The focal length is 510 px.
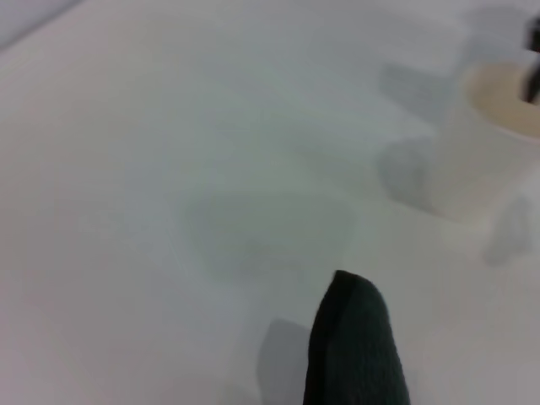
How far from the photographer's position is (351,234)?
31.7 cm

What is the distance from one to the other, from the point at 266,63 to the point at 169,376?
0.269 meters

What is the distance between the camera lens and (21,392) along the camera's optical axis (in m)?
0.231

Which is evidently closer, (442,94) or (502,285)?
(502,285)

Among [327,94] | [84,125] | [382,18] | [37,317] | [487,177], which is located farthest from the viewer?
[382,18]

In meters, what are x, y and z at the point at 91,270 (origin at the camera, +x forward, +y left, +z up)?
(0.276, 0.092, -0.035)

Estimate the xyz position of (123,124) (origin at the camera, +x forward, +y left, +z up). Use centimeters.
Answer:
(35.3, 9.6, 5.5)

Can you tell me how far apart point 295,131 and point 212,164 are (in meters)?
0.071

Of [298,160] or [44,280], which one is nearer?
[44,280]

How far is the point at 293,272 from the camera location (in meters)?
0.293

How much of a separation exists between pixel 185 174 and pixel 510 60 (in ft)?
1.089

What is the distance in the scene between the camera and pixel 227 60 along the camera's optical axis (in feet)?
1.371

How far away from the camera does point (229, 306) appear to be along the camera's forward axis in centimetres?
27.3

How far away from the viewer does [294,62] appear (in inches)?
16.85

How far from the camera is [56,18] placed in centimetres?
42.2

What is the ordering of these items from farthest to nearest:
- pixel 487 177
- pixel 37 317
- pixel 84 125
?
1. pixel 84 125
2. pixel 487 177
3. pixel 37 317

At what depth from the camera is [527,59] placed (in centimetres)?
48.2

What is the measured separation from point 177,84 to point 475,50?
0.280m

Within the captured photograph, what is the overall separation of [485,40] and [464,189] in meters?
0.255

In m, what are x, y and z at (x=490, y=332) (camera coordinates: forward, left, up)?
(0.285, -0.124, -0.071)

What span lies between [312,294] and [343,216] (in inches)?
2.48

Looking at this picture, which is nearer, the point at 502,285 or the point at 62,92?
the point at 502,285

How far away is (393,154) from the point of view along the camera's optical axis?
1.215 ft
